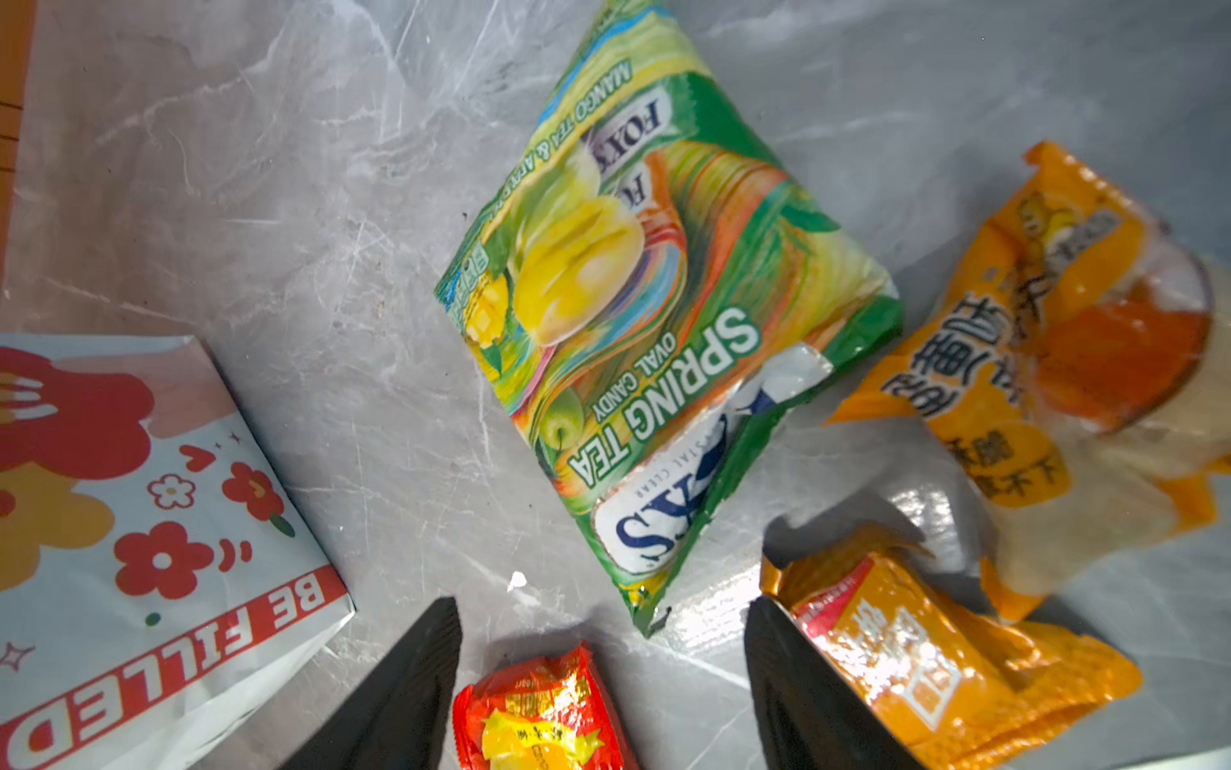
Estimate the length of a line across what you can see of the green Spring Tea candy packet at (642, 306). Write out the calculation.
Actual span ≈ 11.6 cm
Edges: (511, 418), (793, 179)
Span in the image = √((793 - 511)² + (418 - 179)²) = 370 px
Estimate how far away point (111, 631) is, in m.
0.174
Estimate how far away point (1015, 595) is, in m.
0.099
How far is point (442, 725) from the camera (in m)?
0.086
